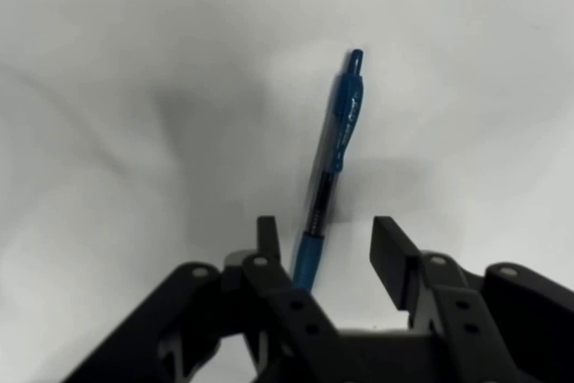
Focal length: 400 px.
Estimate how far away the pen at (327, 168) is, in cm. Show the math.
True size ≈ 1.3 cm
Edges: (313, 165), (340, 172)
Apparent size = √((340 - 313)² + (172 - 165)²) = 28 px
Depth = focal length · true size / apparent size = 400 · 1.3 / 28 = 18.6 cm
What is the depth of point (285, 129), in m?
0.188
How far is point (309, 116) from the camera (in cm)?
18.6
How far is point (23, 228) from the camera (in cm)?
19.5
